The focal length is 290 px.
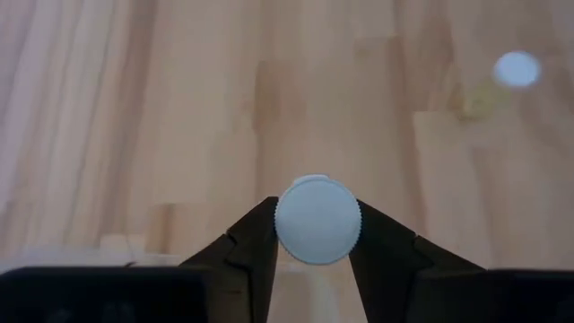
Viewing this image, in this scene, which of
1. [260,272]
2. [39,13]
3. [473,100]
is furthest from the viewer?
[39,13]

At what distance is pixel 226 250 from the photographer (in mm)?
66

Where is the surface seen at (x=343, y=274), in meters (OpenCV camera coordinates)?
(0.041, 0.083, 0.221)

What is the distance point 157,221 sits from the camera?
0.239 metres

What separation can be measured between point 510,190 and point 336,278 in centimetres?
15.7

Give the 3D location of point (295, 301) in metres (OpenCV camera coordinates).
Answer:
(0.005, 0.103, 0.217)

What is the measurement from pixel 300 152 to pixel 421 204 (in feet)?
0.347

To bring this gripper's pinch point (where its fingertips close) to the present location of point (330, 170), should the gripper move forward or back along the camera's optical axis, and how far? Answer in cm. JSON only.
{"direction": "forward", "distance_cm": 13.4}

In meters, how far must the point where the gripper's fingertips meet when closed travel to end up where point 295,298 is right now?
0.135

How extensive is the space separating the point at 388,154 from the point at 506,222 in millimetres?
103

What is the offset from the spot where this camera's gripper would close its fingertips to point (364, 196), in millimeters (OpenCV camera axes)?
(51, 7, 126)

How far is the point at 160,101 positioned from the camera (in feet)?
0.882

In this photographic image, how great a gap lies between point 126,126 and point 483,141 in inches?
12.33

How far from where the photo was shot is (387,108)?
255 mm

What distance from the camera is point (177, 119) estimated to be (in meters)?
0.263

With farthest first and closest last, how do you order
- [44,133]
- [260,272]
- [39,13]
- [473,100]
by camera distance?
[39,13], [44,133], [473,100], [260,272]

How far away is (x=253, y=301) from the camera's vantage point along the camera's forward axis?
0.215 ft

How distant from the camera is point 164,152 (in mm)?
254

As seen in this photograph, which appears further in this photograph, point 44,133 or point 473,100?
point 44,133

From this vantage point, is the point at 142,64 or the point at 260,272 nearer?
the point at 260,272

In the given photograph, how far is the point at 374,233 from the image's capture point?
78 mm

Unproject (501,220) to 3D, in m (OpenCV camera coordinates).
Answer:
(0.167, 0.043, 0.225)

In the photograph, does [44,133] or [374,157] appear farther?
[44,133]

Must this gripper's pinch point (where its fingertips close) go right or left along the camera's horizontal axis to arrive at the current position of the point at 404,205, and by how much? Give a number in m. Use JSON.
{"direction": "right", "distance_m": 0.083}

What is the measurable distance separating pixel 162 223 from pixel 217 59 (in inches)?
6.24

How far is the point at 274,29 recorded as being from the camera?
0.284 meters

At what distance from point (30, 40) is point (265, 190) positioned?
29.2 cm
